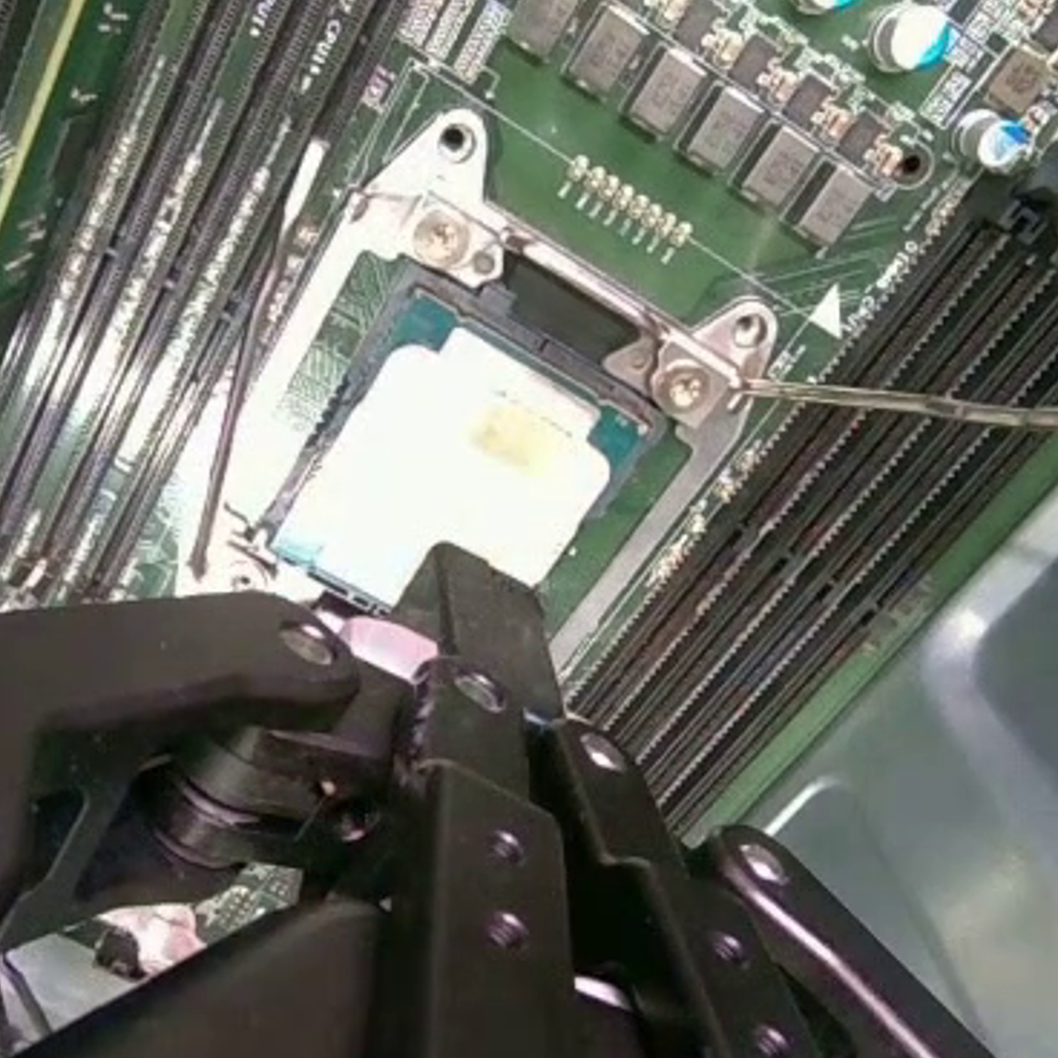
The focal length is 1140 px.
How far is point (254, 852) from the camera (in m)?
0.114
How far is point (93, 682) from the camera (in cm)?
9.3
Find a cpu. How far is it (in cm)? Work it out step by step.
Pixel: (449, 470)
Opposite edges: (386, 599), (527, 365)
Span in pixels = √((527 - 386)² + (599 - 365)²) = 273 px
Real span ≈ 4.8 cm
Depth = focal length · real span / span in pixels = 1140 · 4.8 / 273 = 20.0 cm
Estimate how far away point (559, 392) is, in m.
0.188
